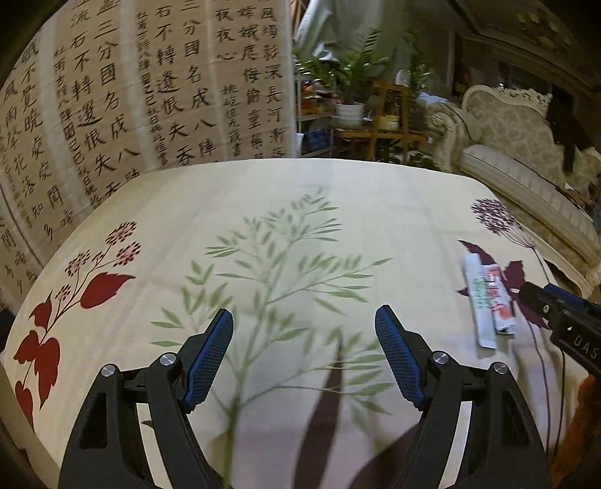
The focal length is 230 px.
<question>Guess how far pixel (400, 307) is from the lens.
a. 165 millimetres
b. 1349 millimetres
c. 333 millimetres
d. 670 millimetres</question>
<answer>a</answer>
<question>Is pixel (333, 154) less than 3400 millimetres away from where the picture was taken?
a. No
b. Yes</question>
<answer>b</answer>
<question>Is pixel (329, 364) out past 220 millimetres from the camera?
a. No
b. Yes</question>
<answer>a</answer>
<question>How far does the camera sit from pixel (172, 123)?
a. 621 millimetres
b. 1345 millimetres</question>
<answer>a</answer>
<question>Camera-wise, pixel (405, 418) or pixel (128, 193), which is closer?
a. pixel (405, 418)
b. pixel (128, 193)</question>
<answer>a</answer>
